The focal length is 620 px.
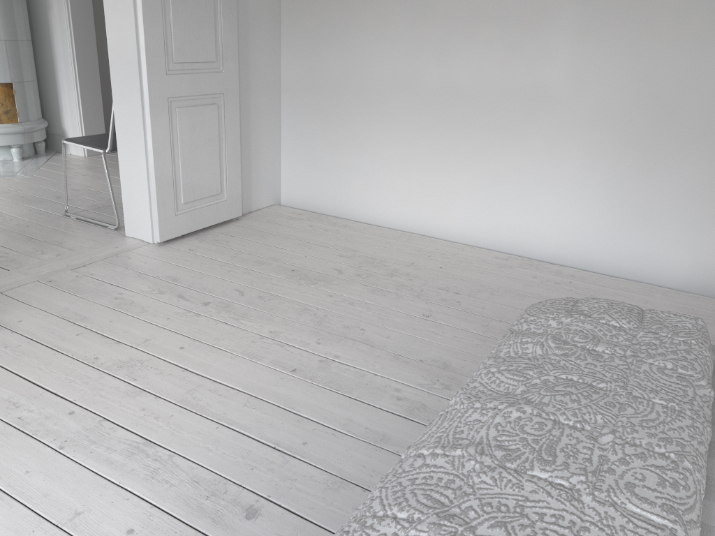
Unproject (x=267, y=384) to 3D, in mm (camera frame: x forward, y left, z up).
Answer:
(2098, 304, -404)

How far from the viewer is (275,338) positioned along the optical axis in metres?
2.41

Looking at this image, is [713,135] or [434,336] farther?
[713,135]

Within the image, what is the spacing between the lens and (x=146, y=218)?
3343 millimetres

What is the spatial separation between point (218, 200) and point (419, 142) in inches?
48.5

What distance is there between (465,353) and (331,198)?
196 cm

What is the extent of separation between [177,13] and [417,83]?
133 centimetres

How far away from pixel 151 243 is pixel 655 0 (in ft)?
9.06

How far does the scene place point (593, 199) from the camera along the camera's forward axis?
321cm

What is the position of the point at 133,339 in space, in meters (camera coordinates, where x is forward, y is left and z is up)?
(2.36, 0.85, -0.28)

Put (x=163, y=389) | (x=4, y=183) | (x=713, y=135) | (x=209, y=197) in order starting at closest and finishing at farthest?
(x=163, y=389), (x=713, y=135), (x=209, y=197), (x=4, y=183)

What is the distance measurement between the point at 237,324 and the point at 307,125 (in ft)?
6.18

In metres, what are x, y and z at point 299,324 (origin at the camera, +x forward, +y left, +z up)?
(2.53, 0.24, -0.24)

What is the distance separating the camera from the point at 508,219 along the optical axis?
3.48m

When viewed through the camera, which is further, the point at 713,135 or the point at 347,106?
the point at 347,106

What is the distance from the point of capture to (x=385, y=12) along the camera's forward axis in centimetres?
350

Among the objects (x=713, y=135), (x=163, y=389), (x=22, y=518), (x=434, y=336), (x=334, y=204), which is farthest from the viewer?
(x=334, y=204)

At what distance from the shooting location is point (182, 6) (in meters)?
3.11

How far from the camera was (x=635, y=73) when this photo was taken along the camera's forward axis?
2946mm

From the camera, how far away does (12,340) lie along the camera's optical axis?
2310 mm

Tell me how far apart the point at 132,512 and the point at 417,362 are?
3.64ft

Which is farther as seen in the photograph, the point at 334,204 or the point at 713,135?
the point at 334,204

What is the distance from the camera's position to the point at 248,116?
3816 millimetres
